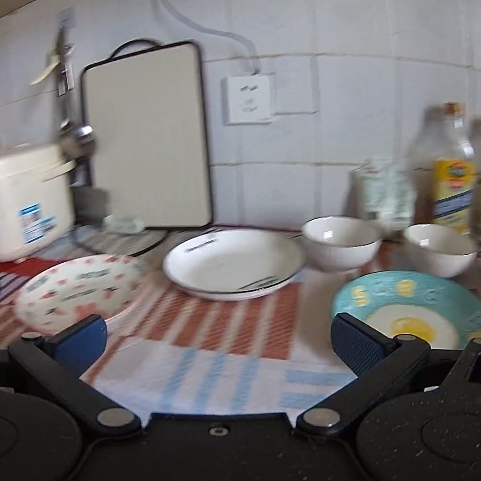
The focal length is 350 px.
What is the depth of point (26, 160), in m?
0.579
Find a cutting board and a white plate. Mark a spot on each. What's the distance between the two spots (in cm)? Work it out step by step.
Cutting board: at (143, 102), depth: about 64.1 cm
White plate: at (228, 264), depth: about 54.5 cm
Offset across the image: about 35.1 cm
Depth offset = 64.1 - 54.5 = 9.6 cm
Straight-line distance = sqrt(offset across the image^2 + depth offset^2) = sqrt(35.1^2 + 9.6^2) = 36.4 cm
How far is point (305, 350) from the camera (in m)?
0.352
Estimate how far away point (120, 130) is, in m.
0.673
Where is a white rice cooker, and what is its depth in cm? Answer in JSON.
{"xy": [13, 201], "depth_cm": 56.4}
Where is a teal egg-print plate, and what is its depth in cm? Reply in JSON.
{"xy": [434, 308], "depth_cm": 37.3}
